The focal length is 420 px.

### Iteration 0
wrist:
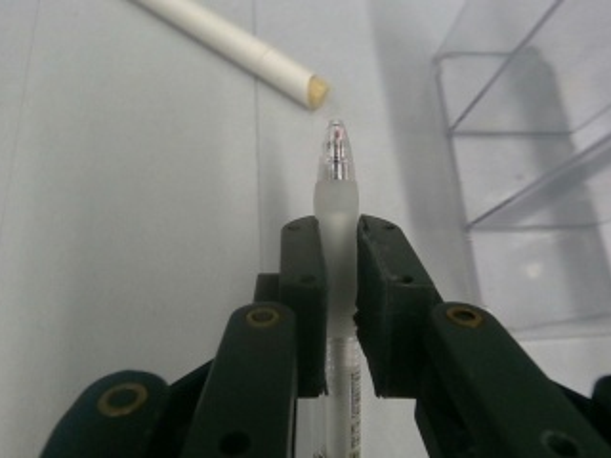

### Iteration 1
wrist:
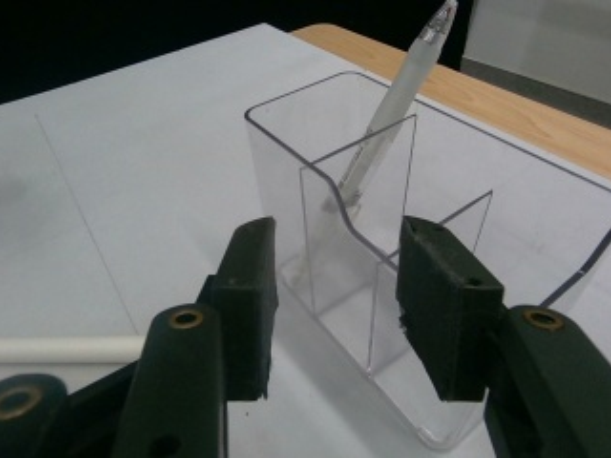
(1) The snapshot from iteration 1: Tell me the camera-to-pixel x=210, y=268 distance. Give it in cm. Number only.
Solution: 24.6
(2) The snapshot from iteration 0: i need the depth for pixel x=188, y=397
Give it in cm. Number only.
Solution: 6.1

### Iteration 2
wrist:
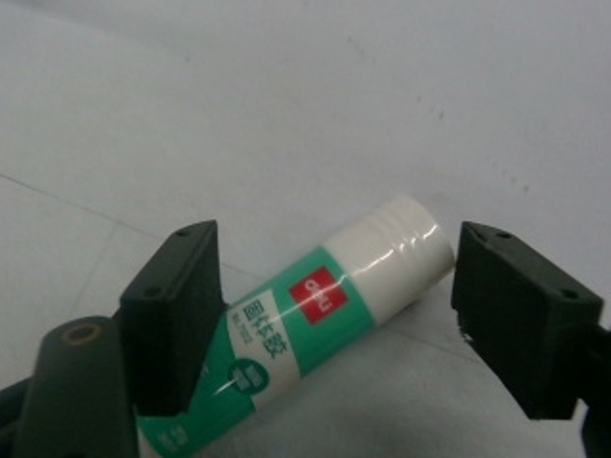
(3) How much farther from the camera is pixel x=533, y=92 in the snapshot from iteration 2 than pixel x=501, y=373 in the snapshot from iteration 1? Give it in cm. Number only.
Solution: 6.9
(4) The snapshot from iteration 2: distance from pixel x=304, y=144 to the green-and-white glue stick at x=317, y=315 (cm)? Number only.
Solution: 6.1
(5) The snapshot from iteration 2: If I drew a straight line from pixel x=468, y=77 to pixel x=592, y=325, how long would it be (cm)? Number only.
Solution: 10.2
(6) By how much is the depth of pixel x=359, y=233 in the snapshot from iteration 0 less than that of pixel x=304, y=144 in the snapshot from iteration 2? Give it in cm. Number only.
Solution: 4.1
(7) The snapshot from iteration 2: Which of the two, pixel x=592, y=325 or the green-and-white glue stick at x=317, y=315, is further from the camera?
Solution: green-and-white glue stick at x=317, y=315
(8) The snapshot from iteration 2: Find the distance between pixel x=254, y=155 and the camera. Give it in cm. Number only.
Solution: 13.4
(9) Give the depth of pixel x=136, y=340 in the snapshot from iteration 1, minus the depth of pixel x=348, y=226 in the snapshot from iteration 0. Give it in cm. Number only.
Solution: 10.7
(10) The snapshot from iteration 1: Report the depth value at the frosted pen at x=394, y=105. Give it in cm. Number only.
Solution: 16.8
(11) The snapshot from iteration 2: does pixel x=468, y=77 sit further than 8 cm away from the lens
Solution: Yes
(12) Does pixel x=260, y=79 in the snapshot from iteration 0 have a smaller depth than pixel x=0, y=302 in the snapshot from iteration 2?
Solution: No
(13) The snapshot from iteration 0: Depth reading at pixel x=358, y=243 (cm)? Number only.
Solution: 9.5
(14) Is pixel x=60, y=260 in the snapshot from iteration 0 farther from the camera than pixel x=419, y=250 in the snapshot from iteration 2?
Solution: Yes
